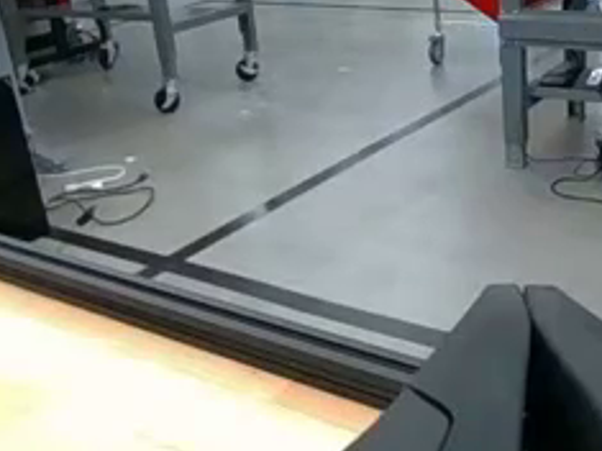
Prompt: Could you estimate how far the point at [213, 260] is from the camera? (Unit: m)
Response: 2.505 m

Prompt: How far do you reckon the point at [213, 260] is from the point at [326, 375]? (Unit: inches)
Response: 83.0 in

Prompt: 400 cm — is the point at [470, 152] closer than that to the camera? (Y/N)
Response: Y

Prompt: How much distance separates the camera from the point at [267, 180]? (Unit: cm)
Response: 304.3 cm

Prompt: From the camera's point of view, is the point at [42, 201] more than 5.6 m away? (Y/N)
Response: N

